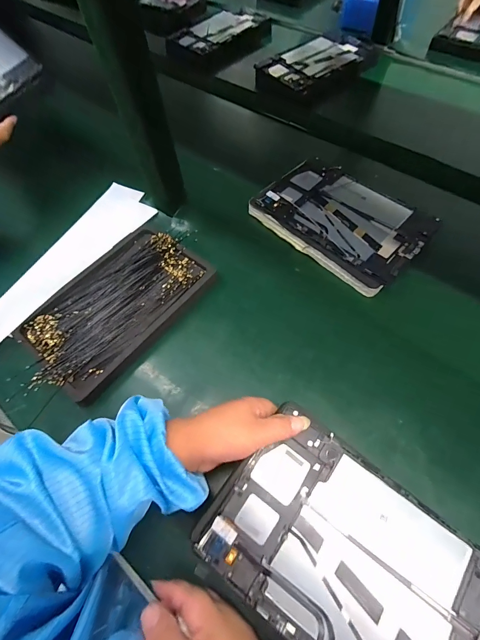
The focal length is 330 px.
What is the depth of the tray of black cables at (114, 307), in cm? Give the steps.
Edge pixels: (30, 386), (184, 248)
True size: about 28.6 cm
Apparent size = sqrt((184 - 30)^2 + (386 - 248)^2) = 207 px
Distance = focal length * true size / apparent size = 330 * 28.6 / 207 = 45.6 cm
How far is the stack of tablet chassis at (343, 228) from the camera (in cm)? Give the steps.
Edge pixels: (282, 176), (408, 263)
True size: about 23.6 cm
Apparent size = sqrt((408 - 282)^2 + (263 - 176)^2) = 153 px
Distance = focal length * true size / apparent size = 330 * 23.6 / 153 = 50.9 cm
